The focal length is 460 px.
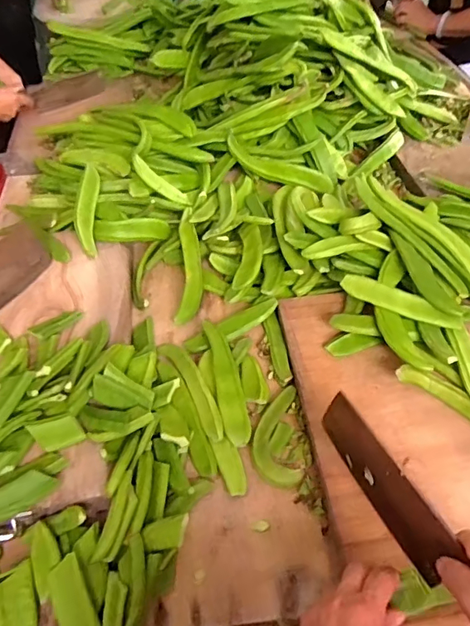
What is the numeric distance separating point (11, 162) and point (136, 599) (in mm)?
883

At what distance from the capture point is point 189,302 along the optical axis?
699mm

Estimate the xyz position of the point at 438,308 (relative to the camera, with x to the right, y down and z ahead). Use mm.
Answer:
(265, -6, 600)

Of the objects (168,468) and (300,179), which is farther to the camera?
(300,179)

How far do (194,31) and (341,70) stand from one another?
42.0 centimetres

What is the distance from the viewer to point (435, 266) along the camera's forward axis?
64.6 cm

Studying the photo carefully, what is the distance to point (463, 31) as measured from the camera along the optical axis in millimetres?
1388

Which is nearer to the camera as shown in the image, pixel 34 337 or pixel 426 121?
pixel 34 337

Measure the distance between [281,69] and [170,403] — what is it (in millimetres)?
661

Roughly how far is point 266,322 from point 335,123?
1.591 ft

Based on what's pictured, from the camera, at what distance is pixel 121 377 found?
549 mm

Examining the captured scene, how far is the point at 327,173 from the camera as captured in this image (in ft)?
2.867

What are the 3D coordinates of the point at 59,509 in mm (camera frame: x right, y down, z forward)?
(-186, 208, 489)

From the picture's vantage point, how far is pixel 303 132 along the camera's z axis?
88.6cm

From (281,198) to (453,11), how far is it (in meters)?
1.051

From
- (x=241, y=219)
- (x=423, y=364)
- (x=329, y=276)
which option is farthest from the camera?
(x=241, y=219)

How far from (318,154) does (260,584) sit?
720mm

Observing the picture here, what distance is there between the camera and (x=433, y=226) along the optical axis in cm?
67.3

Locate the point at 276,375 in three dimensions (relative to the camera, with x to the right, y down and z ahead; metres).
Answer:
(0.055, 0.084, 0.617)

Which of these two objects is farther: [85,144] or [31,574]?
[85,144]

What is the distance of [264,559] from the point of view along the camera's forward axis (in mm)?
473

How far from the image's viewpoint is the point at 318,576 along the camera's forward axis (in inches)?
18.15

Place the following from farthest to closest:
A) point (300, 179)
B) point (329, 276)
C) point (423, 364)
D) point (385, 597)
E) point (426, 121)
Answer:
point (426, 121)
point (300, 179)
point (329, 276)
point (423, 364)
point (385, 597)
